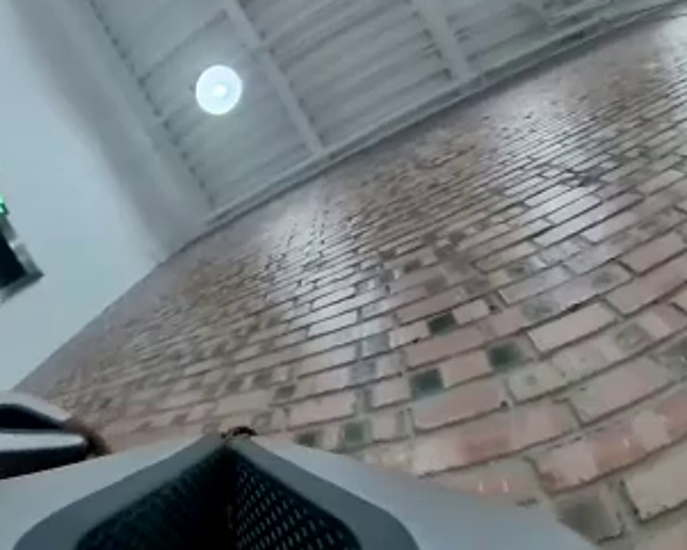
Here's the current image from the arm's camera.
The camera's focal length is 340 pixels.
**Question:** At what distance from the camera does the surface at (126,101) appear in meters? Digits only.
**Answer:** 3.46

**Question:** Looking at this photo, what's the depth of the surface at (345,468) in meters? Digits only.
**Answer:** 0.09

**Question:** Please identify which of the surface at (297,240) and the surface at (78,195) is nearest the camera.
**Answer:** surface at (297,240)

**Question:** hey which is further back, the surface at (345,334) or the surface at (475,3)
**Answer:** surface at (475,3)

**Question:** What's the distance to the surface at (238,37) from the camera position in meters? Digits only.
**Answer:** 3.50

